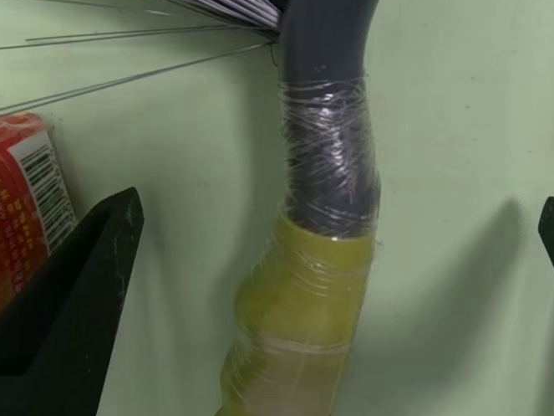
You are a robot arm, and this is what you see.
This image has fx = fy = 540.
**In this photo, does the handle at (296, 326) lie less than 60 mm from the point the shot was taken from? Write 1 for yes and 0 for no.**
0

**Let me know the depth of the point at (25, 393). Report lengths in millimeters.**
70 mm

**I'm trying to figure out if the point at (365, 177) or the point at (278, 134) is closer to the camera. Which?**
The point at (365, 177)

**If I'm looking through this camera, how far away is the point at (205, 325), in millimeters?**
149 mm

